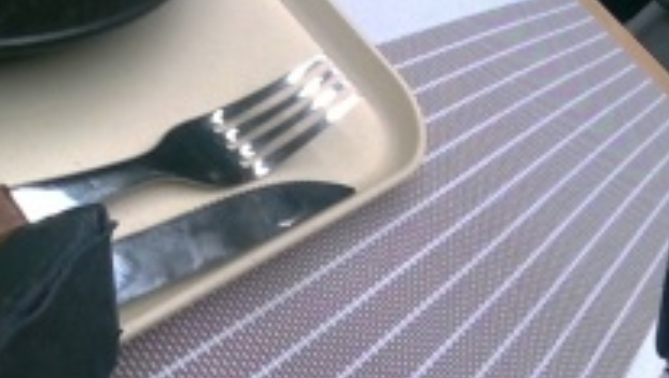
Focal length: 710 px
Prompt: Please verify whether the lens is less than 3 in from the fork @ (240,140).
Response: No.

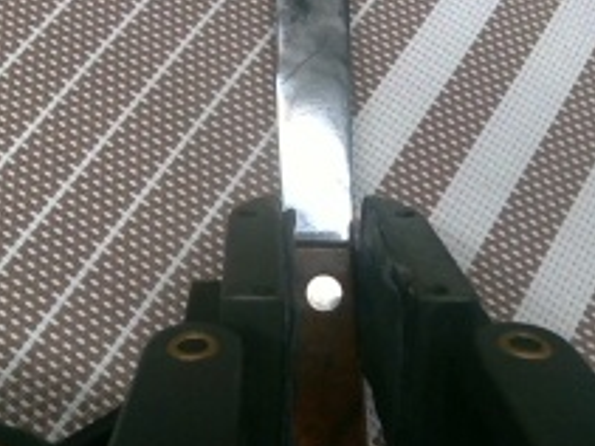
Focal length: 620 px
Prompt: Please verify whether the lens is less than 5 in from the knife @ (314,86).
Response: Yes.

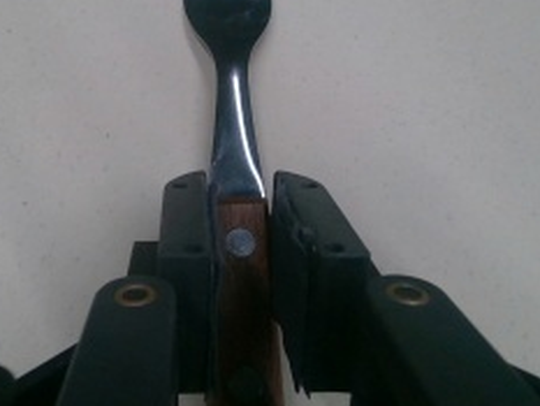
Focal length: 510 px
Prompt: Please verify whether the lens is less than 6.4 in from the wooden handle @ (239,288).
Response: Yes.

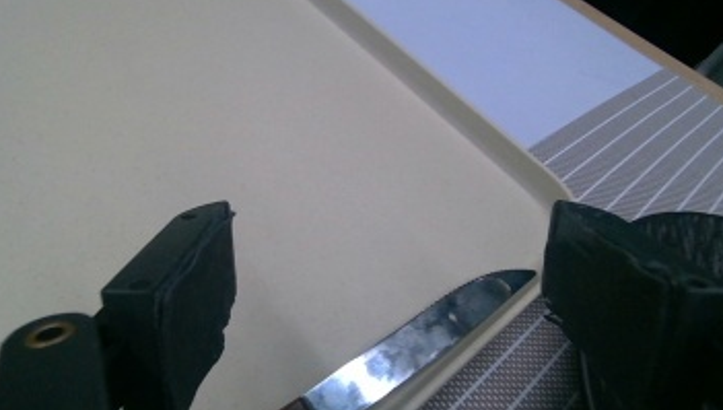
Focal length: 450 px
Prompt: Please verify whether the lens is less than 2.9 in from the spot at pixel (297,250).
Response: No.

